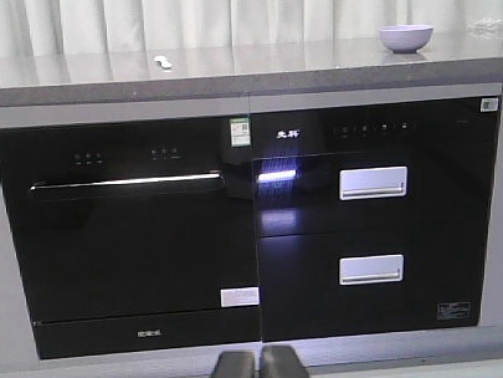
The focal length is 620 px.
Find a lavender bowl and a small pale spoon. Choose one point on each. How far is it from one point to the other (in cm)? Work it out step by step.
Lavender bowl: at (406, 36), depth ≈ 148.1 cm
Small pale spoon: at (163, 62), depth ≈ 156.7 cm
Gap in the image plane ≈ 59.5 cm
Depth gap = 156.7 - 148.1 = 8.6 cm
Total distance = sqrt(gap in the image plane^2 + depth gap^2) = sqrt(59.5^2 + 8.6^2) = 60.1 cm
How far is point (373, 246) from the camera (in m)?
1.560
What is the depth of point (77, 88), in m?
1.354
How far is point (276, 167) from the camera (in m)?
1.460
